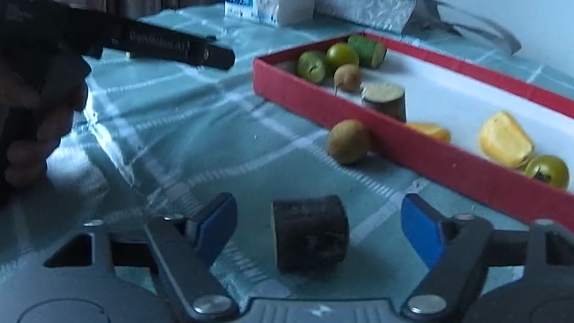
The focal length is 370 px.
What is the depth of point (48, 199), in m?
0.182
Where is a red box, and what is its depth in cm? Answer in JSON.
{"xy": [436, 159], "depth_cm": 23.4}
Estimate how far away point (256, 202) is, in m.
0.211
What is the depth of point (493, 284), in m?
0.152
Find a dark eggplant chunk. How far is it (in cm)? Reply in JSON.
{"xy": [311, 233], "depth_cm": 15.8}
